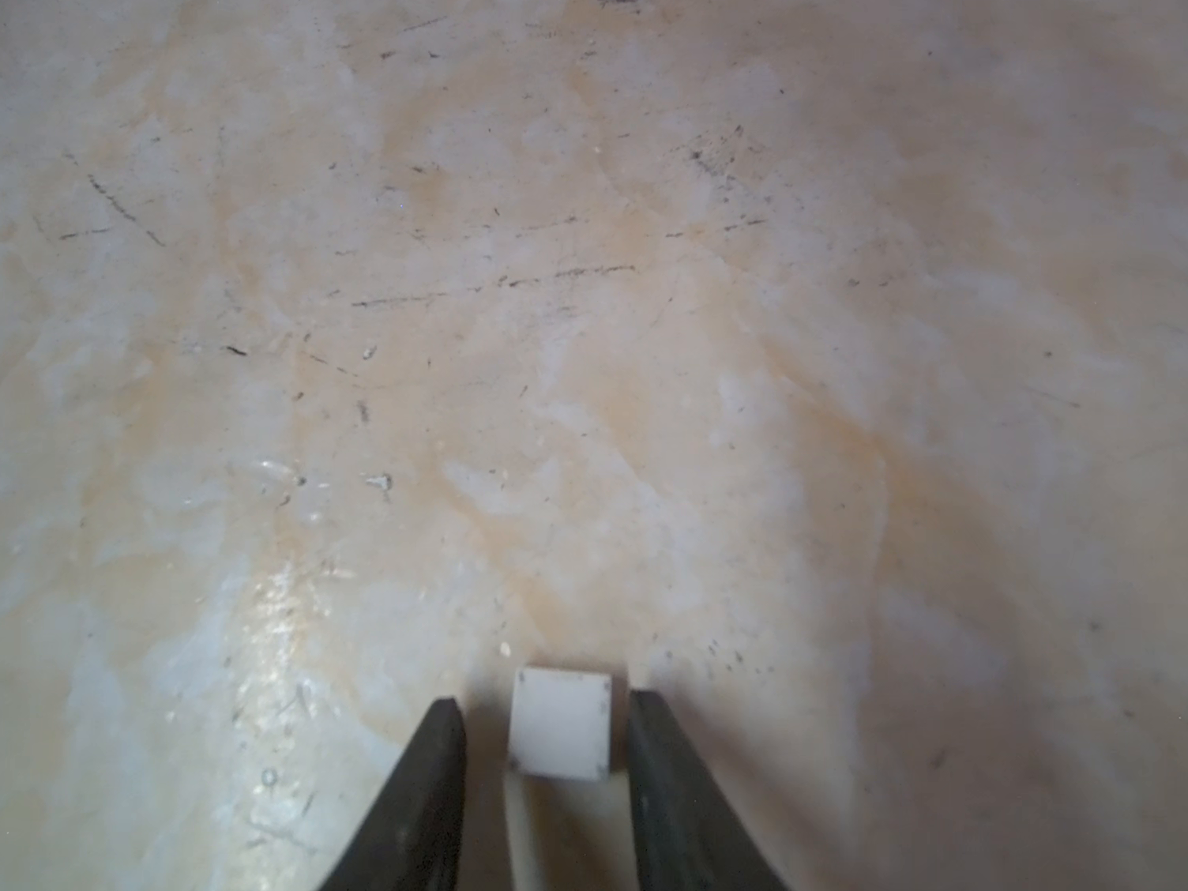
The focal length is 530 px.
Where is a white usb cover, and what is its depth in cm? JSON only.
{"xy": [560, 724], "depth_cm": 9.7}
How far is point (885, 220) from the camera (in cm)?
14.0
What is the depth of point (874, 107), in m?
0.15
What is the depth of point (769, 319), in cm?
13.0
